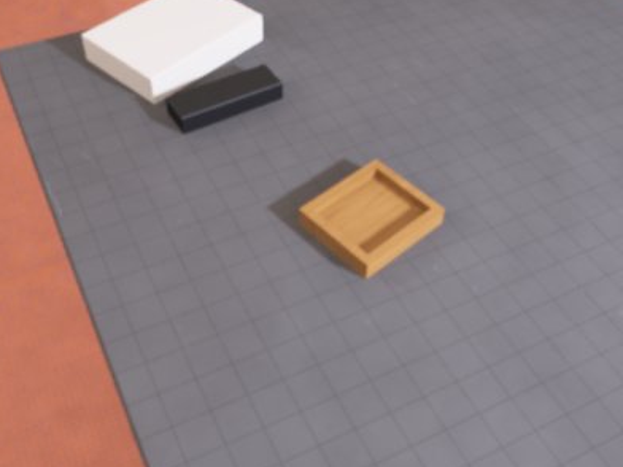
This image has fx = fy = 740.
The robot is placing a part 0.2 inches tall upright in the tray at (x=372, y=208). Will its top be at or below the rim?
Yep.

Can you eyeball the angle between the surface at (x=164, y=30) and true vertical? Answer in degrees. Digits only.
90

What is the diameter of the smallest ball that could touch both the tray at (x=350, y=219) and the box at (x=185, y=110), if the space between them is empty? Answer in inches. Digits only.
4.3

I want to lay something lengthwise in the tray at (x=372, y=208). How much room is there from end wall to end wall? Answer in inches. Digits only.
2.5

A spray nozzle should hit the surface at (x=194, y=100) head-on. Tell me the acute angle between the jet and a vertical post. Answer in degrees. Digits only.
0

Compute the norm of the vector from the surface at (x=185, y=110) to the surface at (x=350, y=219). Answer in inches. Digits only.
6.3

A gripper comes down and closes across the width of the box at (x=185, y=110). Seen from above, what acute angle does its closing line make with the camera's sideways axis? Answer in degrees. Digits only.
56

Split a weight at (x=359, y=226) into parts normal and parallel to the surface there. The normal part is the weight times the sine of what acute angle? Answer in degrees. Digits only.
90

